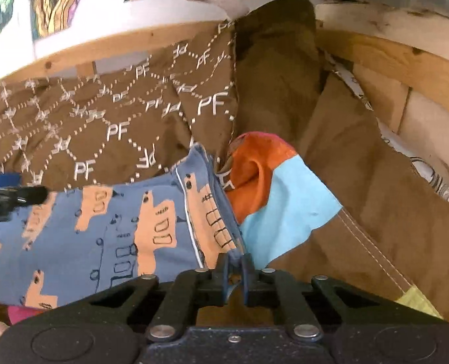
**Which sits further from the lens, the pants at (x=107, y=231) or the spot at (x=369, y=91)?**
spot at (x=369, y=91)

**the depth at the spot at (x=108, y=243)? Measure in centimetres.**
20.6

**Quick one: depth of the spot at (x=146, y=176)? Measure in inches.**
10.9

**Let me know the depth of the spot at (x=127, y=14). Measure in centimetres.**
48.1

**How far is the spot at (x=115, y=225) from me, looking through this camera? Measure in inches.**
8.6

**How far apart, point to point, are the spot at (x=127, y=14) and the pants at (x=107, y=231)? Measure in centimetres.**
56.2

